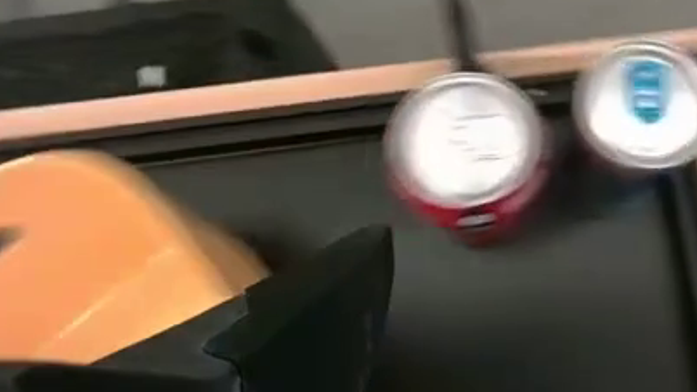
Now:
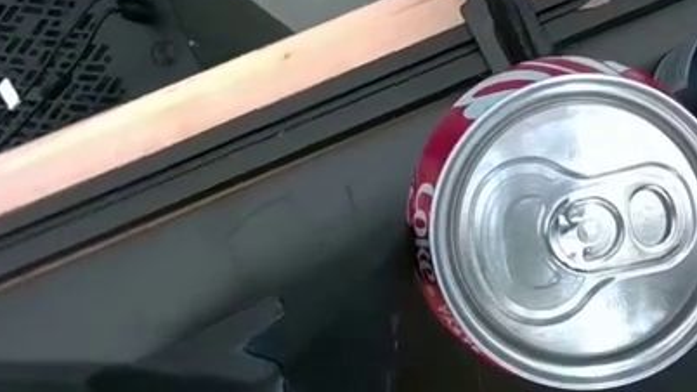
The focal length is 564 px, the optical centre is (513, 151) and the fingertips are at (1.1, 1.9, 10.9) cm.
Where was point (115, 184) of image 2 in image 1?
[210, 122]
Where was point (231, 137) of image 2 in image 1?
[294, 113]
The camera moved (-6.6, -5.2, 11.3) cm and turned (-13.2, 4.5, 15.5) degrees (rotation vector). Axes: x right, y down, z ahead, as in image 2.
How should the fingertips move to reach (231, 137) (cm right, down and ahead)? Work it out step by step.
Match in image 1: (294, 113)
Lens distortion: small
Without the rotation = (294, 113) rotated by (13.2, -4.5, -15.5) degrees = (213, 48)
Shift in y = 48 - 137 = -89 px
Pixels from centre = 48 - 151 = -103 px
Depth = (focal length * move down - pixels from centre * move ahead) / shift = (564 * (-5.2) - (-103) * 11.3) / (-89) = (-2932.8 - (-1163.9)) / (-89) = -1768.9 / (-89) = 19.9 cm
Right of the camera ≈ -10.1 cm
Down from the camera ≈ -0.5 cm
From the fingertips = (right, down, depth) - fingertips = (-10.1, -0.5, 19.9) - (1.1, 1.9, 10.9) = (-11.2, -2.4, 9.0) cm
Between the fingers? no
